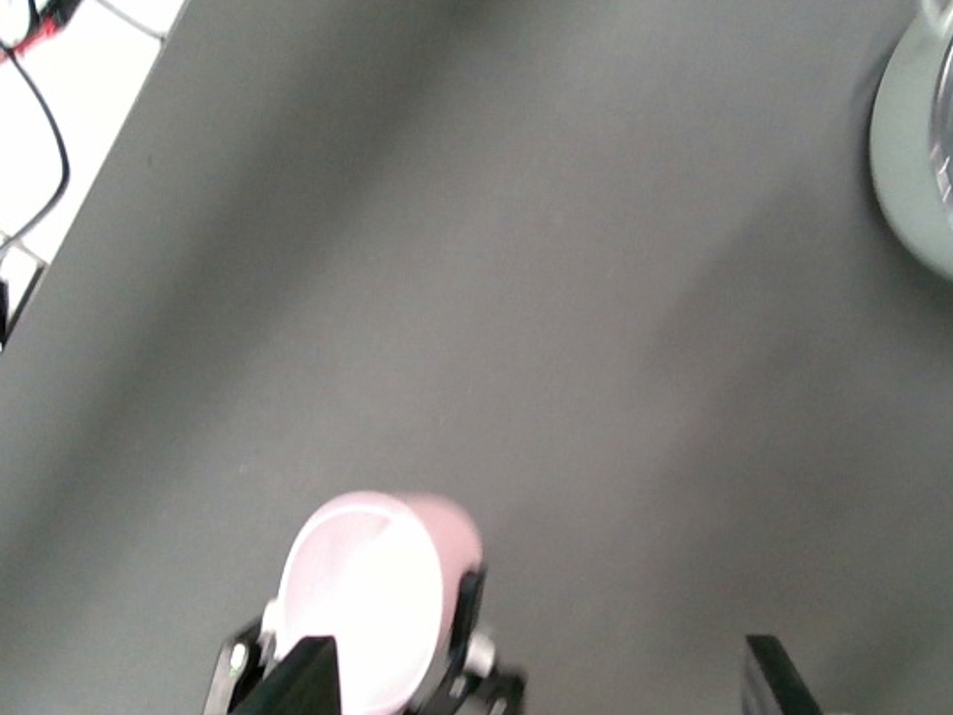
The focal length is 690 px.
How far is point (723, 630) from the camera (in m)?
0.677
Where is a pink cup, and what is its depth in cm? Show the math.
Position in the image: (377, 565)
Endpoints: (287, 563), (447, 633)
Span in the image = √((447 - 287)² + (633 - 563)²) = 175 px
Real span ≈ 7.6 cm
Depth = focal length × real span / span in the image = 690 × 7.6 / 175 = 30.0 cm
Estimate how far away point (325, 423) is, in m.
0.647
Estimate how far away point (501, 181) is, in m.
0.573
